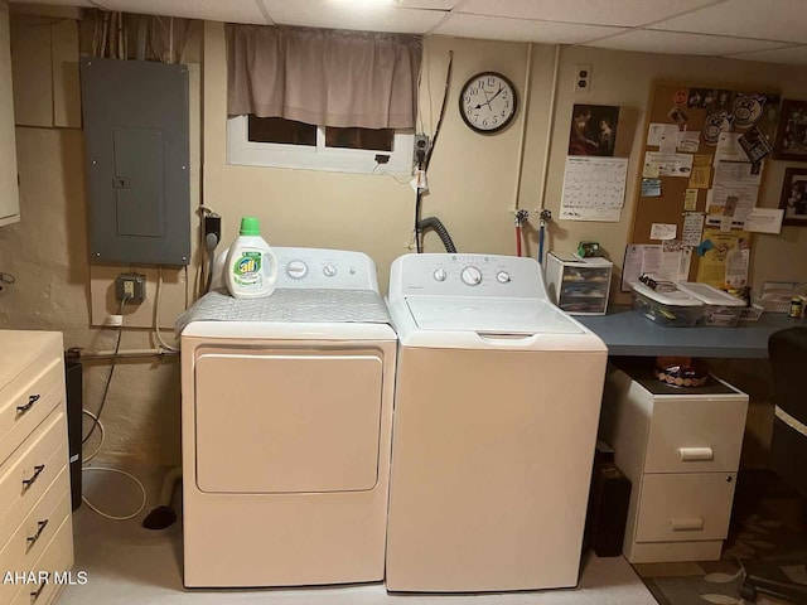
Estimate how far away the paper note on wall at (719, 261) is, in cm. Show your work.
Opposite edges: (717, 228), (717, 287)
Actual size ~ 25.5 cm
Size in the image = 287 - 228 = 59 px
Focal length ~ 680 px
Distance = focal length * actual size / size in the image = 680 * 25.5 / 59 = 293.9 cm
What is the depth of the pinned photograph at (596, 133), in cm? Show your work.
Opposite edges: (593, 104), (593, 156)
Actual size ~ 20.9 cm
Size in the image = 156 - 104 = 52 px
Distance = focal length * actual size / size in the image = 680 * 20.9 / 52 = 273.3 cm
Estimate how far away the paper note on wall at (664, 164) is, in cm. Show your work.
Opposite edges: (643, 163), (692, 166)
Actual size ~ 20.0 cm
Size in the image = sqrt((692 - 643)**2 + (166 - 163)**2) = 49 px
Distance = focal length * actual size / size in the image = 680 * 20.0 / 49 = 277.6 cm
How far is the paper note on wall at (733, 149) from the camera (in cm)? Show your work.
Opposite edges: (714, 159), (748, 159)
Actual size ~ 14.4 cm
Size in the image = 748 - 714 = 34 px
Distance = focal length * actual size / size in the image = 680 * 14.4 / 34 = 288.0 cm
